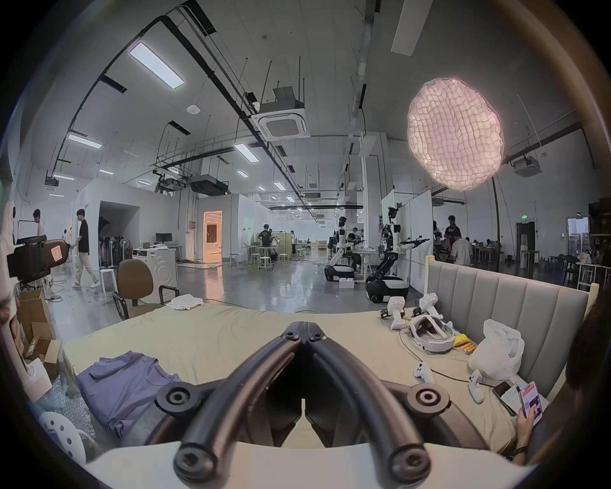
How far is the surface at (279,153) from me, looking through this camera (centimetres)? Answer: 744.7 centimetres
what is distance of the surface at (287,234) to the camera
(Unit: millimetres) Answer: 7523 millimetres
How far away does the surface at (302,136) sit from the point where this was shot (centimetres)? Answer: 346.4 centimetres
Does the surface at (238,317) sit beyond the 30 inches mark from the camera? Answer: Yep
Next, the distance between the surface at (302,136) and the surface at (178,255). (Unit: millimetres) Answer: 6886 millimetres
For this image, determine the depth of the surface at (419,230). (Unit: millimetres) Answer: 2807 millimetres
